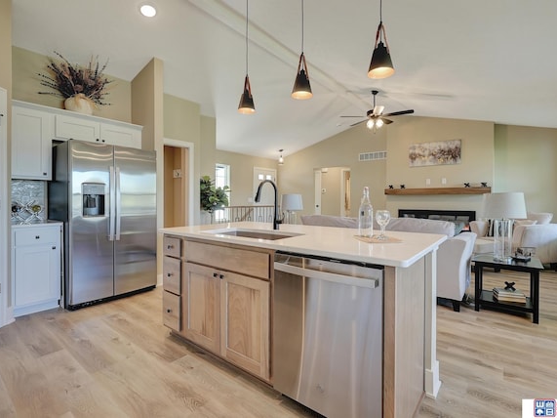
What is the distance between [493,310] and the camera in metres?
3.10

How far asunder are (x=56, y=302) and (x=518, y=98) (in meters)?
6.34

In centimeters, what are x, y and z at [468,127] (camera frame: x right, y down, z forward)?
(393, -168, 606)

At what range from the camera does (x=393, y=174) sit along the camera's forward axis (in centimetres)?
706

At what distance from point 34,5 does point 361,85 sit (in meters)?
4.37

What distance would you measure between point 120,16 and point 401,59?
3.22 m

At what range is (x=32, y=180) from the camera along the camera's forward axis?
3.37m

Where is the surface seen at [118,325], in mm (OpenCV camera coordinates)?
(-1502, 1095, 2793)

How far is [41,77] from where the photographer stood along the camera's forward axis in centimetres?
351

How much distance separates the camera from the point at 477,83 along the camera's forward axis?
3806mm

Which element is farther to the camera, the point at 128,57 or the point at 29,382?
the point at 128,57

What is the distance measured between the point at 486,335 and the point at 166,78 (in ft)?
16.4

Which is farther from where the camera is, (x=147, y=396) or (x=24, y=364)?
(x=24, y=364)

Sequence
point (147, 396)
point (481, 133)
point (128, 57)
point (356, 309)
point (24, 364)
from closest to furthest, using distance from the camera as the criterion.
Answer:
point (356, 309), point (147, 396), point (24, 364), point (128, 57), point (481, 133)

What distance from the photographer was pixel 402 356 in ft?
4.42

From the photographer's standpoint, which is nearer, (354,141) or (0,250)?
(0,250)

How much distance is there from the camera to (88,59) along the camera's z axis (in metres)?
3.72

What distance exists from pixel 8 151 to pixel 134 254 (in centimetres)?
158

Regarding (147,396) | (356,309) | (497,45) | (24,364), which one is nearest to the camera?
(356,309)

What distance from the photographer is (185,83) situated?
462cm

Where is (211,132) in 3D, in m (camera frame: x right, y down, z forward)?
(-1.35, -1.54, 5.96)

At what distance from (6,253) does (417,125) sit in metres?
7.32

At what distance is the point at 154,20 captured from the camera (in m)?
3.33
